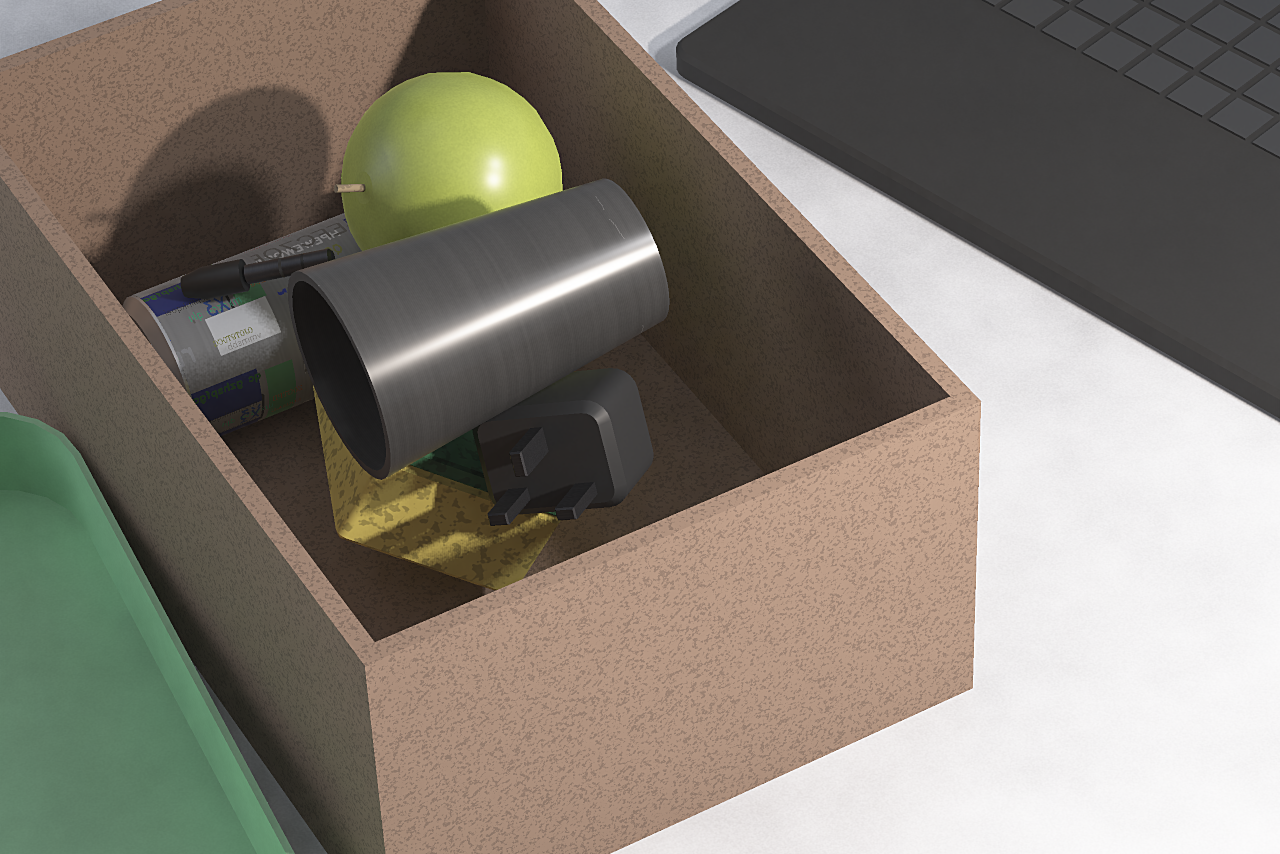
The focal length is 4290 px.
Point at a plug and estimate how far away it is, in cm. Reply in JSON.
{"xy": [566, 447], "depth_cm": 127.6}
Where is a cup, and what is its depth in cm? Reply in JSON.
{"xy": [472, 318], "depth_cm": 124.1}
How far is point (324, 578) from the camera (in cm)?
119.2
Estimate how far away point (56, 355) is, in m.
1.346
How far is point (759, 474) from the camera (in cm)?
138.6
